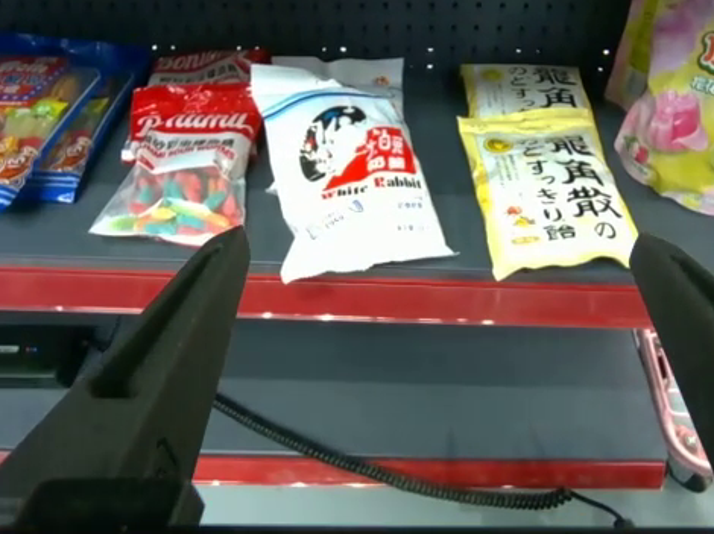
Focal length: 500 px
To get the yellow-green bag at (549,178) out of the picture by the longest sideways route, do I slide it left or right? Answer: left
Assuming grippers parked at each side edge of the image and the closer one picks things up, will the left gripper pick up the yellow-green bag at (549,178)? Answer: no
